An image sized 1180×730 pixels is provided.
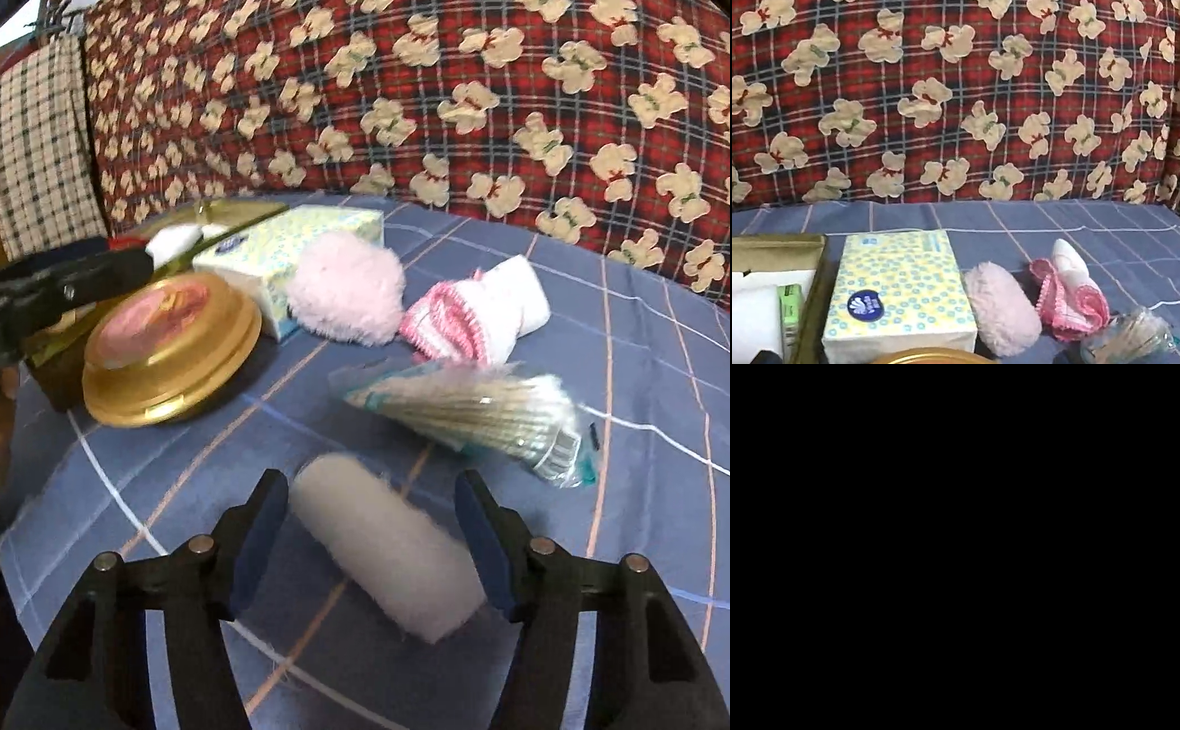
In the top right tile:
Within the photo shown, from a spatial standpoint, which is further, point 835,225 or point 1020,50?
point 1020,50

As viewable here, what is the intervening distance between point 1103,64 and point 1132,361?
19.02 inches

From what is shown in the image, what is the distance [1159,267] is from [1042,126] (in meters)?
0.281

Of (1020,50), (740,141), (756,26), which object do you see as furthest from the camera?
(1020,50)

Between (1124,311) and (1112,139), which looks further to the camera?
(1112,139)

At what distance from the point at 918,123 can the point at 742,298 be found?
0.342m

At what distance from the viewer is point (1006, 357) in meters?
0.210

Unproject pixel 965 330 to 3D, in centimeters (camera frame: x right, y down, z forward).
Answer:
(0.7, 8.5, 17.2)

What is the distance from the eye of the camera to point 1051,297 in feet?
0.793

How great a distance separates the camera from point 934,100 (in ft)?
1.474

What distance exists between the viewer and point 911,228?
0.401m

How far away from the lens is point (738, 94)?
0.351 meters

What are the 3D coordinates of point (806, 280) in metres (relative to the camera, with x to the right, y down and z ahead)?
(-0.138, 0.087, 0.265)

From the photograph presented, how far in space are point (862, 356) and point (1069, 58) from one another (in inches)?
20.24

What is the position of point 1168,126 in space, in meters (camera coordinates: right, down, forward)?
(0.462, -0.150, 0.589)

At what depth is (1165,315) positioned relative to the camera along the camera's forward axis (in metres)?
0.271

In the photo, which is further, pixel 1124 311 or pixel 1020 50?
pixel 1020 50

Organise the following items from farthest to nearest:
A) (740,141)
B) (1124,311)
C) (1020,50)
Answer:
(1020,50), (740,141), (1124,311)

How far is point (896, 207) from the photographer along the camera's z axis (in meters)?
0.461

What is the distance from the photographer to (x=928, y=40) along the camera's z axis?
41.4 cm

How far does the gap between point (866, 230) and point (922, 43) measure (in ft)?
0.859

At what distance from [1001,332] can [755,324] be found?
0.153 m

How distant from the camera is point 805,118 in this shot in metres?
0.398
